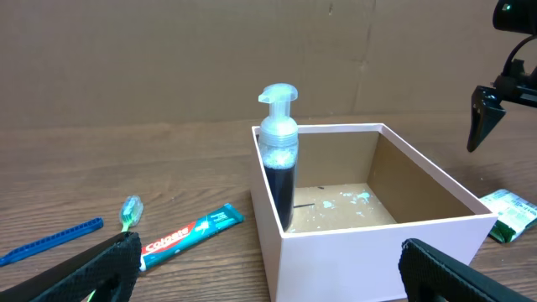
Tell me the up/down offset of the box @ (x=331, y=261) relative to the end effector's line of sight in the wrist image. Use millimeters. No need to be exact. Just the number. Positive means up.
-98
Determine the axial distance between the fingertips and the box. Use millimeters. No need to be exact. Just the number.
82
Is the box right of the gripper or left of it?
right
